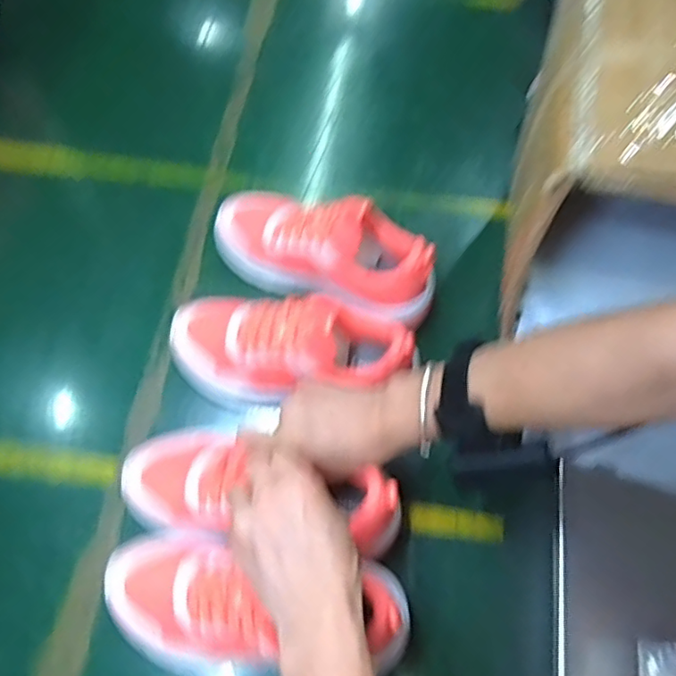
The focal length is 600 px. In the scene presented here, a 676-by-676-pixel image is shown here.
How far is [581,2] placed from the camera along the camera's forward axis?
364 mm

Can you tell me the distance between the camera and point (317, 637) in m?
0.333

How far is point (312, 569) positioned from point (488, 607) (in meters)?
0.241

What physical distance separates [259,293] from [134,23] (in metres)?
0.536

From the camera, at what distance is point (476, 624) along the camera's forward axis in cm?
51.2

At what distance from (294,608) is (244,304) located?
289 mm

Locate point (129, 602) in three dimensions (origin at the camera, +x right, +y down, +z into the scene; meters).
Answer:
(-0.162, 0.206, 0.464)

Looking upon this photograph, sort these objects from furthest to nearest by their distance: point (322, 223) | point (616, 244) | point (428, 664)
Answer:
point (322, 223)
point (428, 664)
point (616, 244)

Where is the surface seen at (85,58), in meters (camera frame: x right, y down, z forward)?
(-0.381, -0.422, 0.899)

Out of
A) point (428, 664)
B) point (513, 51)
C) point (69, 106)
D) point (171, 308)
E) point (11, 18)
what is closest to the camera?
point (428, 664)

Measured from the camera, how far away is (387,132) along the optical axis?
0.716 metres

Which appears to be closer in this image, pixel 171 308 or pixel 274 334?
pixel 274 334

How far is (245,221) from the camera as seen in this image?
0.610m

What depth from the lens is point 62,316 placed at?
0.646 m

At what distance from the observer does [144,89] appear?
0.949 meters

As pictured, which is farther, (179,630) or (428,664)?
(428,664)

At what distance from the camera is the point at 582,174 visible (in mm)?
302

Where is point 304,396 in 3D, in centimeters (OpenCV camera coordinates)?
(-2.6, 4.6, 46.9)

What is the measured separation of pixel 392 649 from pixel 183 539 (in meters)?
0.191

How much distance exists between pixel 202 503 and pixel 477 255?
38.1 cm

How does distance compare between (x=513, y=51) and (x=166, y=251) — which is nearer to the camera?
(x=166, y=251)

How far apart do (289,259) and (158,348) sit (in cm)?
16.3

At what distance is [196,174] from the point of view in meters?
0.687
